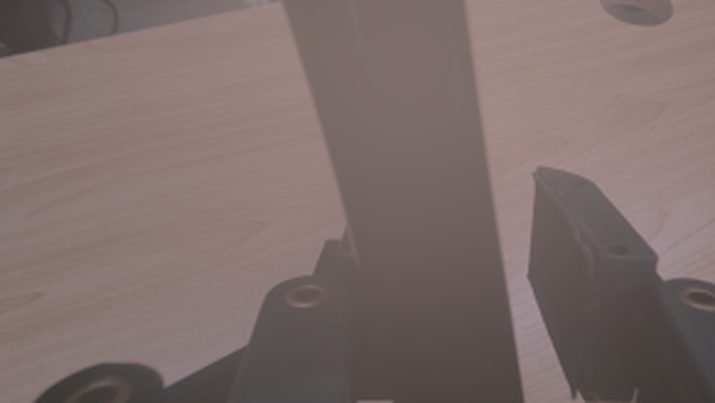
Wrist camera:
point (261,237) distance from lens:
0.257 m
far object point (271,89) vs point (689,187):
point (271,89)
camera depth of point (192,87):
0.320 m
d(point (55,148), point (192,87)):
0.077 m
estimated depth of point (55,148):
0.299 m
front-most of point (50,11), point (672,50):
point (672,50)
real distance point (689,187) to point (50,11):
1.626 m
